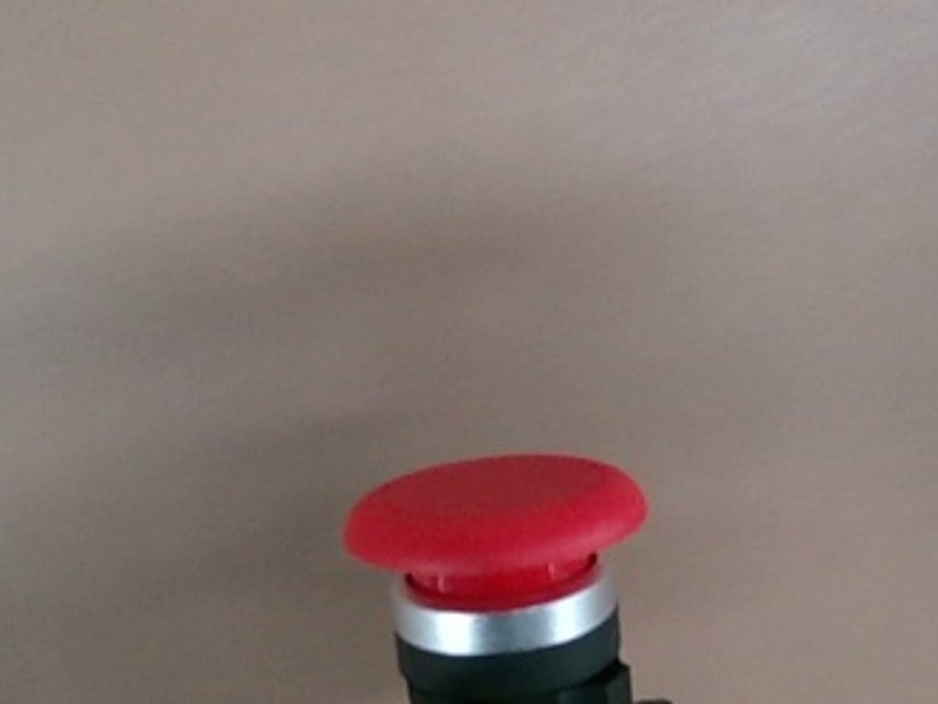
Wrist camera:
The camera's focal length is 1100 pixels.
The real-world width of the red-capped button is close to 1.4 inches.
